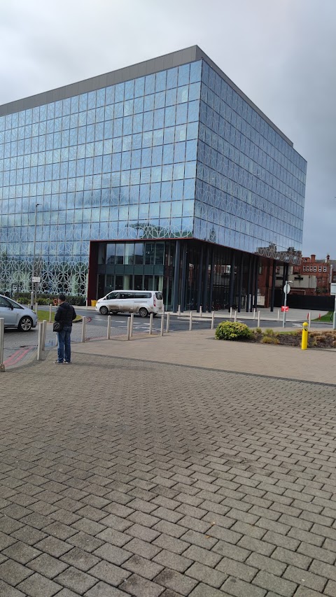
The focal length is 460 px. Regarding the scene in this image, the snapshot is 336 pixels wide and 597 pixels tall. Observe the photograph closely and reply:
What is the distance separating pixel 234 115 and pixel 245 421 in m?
46.4

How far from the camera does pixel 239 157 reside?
49281 mm

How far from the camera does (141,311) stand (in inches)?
1284

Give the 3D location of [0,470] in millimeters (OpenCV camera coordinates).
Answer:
(-1598, 1642, 4367)

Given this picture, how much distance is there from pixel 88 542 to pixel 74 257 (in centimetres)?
4888

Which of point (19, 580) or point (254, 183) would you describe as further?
point (254, 183)

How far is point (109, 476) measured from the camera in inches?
170

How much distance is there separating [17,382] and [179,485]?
5345 millimetres

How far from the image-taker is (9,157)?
5716 cm

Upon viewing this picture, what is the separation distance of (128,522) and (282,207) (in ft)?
205

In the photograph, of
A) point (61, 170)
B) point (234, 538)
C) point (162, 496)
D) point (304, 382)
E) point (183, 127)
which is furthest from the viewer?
point (61, 170)

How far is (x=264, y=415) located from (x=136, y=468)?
296cm

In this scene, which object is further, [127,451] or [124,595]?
[127,451]

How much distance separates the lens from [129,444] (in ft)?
17.4

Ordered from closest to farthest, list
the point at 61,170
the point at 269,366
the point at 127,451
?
the point at 127,451
the point at 269,366
the point at 61,170

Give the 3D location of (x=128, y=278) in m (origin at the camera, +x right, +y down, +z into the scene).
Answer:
(-4.14, -2.05, 48.00)

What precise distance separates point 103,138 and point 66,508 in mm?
48804

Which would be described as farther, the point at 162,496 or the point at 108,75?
the point at 108,75

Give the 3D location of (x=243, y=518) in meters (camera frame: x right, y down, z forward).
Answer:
(0.59, 1.74, 3.61)

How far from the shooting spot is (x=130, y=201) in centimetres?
4616

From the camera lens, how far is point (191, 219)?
4153cm

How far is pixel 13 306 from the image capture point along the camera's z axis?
18.5m

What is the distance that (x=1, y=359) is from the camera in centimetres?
958
